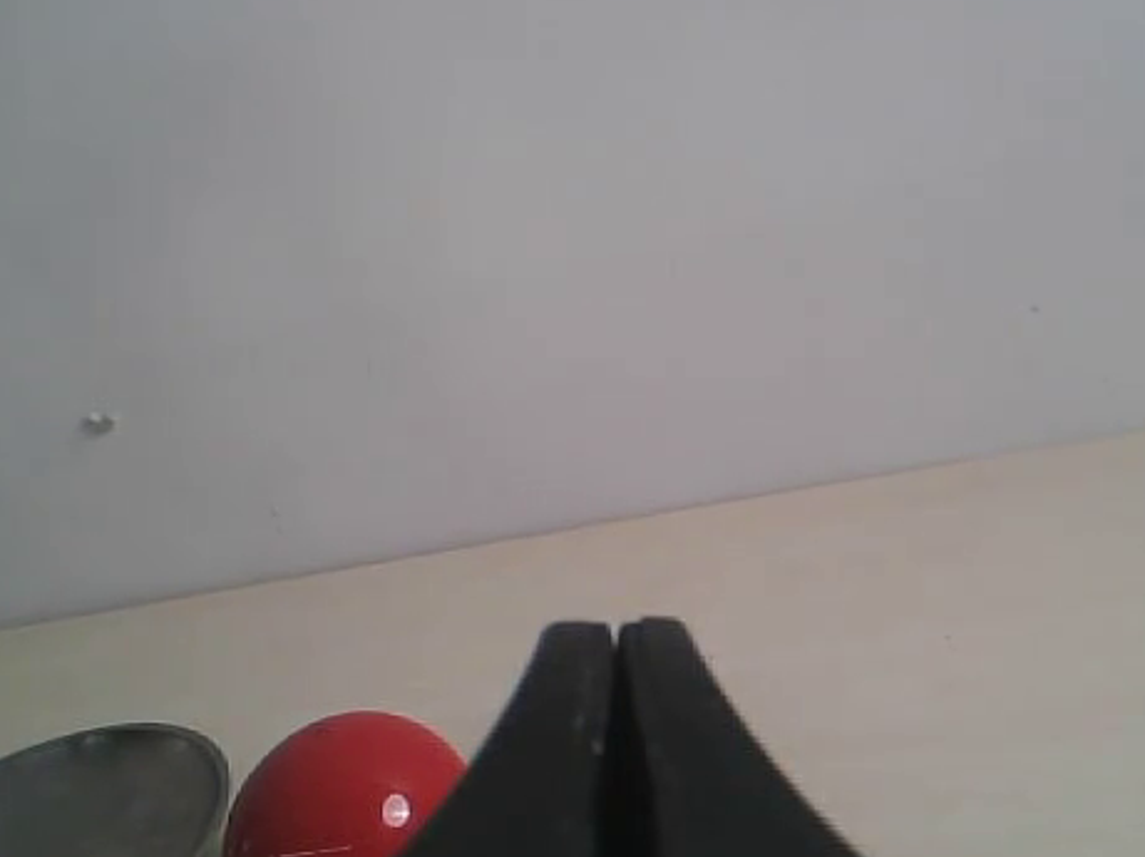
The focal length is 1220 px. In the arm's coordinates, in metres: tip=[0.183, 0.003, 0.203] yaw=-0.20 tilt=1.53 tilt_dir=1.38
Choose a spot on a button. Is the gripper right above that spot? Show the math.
Button: at (339, 816)
Spot straight below the gripper: below the image
Error right in the image ≈ -0.137 m
Error up in the image ≈ 0.223 m
Image right, in the arm's axes = (cos(yaw), sin(yaw)) = (cos(-0.20), sin(-0.20)) = (0.980, -0.199)
Image up, in the arm's axes = (-sin(yaw), cos(yaw)) = (0.199, 0.980)
Move = error right × image right + error up × image up = -0.137 × (0.980, -0.199) + 0.223 × (0.199, 0.980) = (-0.090, 0.246) m
Target = tip + move = (0.183, 0.003) + (-0.090, 0.246) = (0.093, 0.249) m
Length of the move = √((-0.090)² + 0.246²) = 0.262 m
Lined up (within 0.02 m)? 0.262 ≥ 0.02, so no
